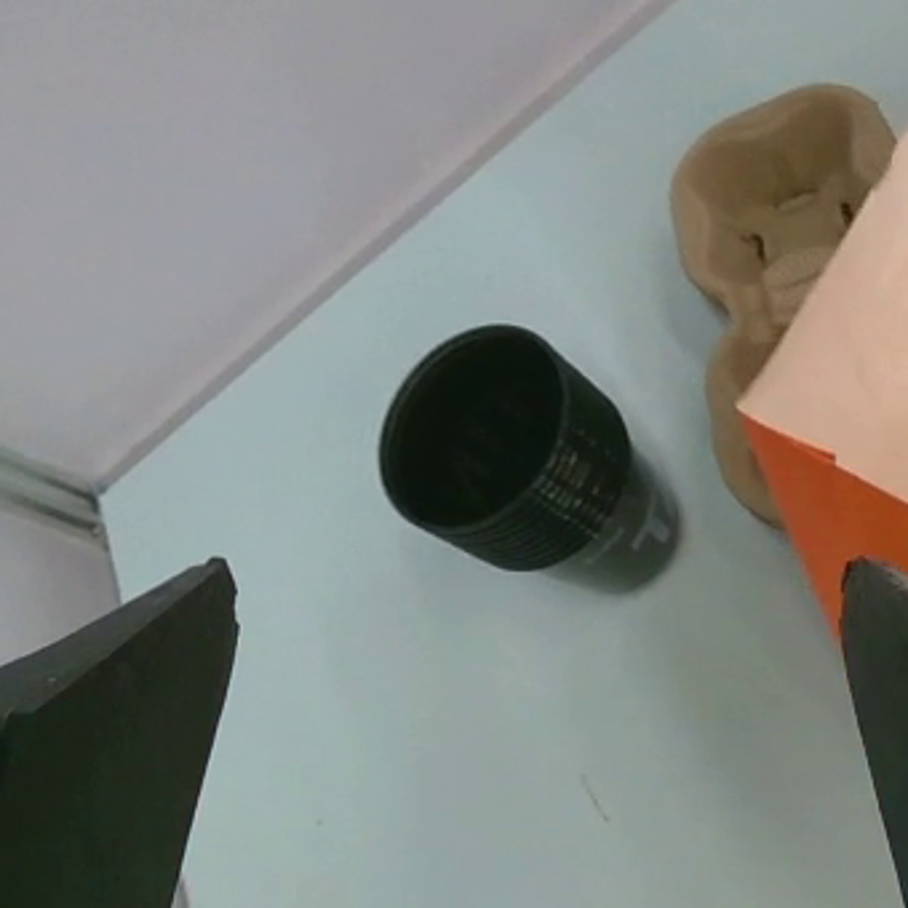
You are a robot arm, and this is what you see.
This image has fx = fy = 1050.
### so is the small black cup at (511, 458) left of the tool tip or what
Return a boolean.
True

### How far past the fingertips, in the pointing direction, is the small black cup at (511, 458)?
Roughly 221 millimeters.

